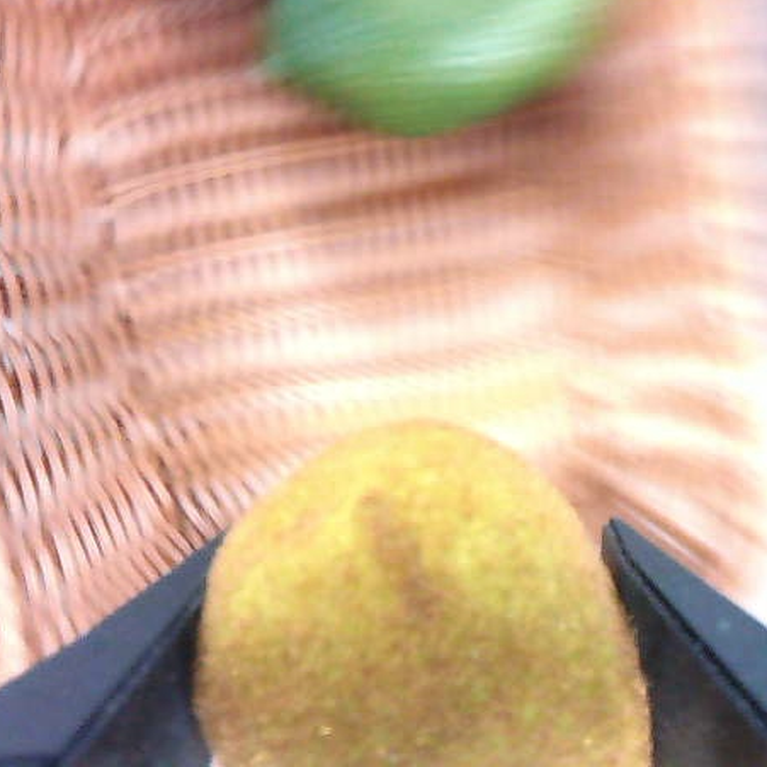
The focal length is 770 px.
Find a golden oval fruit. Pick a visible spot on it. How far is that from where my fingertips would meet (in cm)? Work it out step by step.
Where the fingertips would meet: pixel (435, 545), depth: about 12.3 cm
Golden oval fruit: pixel (420, 606), depth: about 8.3 cm
Ahead = object depth - fingertip depth = 8.3 - 12.3 = -4.0 cm
Right of the fingertips: about -0.2 cm
Down from the fingertips: about -0.3 cm
Straight-line distance = sqrt(ahead^2 + right^2 + down^2) = sqrt((-4.0)^2 + (-0.2)^2 + (-0.3)^2) = 4.0 cm
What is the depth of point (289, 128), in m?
0.220
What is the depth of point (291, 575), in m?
0.084
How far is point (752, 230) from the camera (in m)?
0.176
